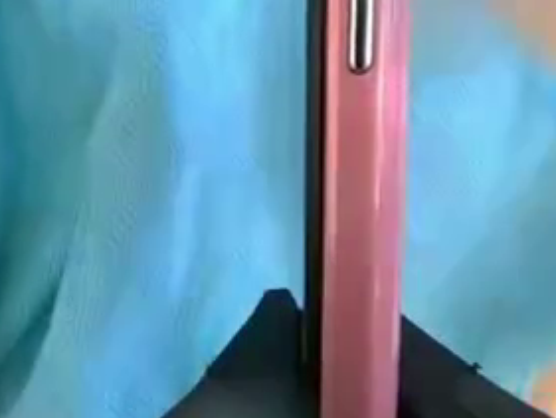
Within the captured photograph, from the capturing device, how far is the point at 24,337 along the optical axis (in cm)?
16.4

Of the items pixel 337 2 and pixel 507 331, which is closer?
pixel 337 2

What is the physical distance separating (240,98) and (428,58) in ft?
0.180

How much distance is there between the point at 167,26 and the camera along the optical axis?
0.159 meters

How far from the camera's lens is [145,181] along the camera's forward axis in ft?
0.528

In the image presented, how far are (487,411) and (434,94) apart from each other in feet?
0.420

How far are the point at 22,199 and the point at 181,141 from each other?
0.139ft

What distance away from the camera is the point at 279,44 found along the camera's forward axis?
169 mm

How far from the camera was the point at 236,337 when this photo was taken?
0.086 meters

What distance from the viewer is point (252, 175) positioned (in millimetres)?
171

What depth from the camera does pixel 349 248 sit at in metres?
0.063

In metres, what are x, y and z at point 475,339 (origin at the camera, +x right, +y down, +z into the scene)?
(0.059, 0.039, 0.190)

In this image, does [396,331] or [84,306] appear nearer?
[396,331]

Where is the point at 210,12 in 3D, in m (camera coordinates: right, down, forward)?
(-0.017, -0.050, 0.163)

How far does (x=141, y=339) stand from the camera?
166 millimetres

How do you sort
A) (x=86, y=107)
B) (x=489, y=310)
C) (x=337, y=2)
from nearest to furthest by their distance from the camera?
1. (x=337, y=2)
2. (x=86, y=107)
3. (x=489, y=310)

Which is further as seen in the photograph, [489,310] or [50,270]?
[489,310]

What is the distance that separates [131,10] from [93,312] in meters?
0.076

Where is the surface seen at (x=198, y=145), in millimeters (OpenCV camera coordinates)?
(-20, -16, 165)

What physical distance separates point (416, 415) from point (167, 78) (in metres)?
0.116

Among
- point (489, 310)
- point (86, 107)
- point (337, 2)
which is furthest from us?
point (489, 310)

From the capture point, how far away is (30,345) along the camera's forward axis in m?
0.163

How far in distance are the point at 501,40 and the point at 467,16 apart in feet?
0.040
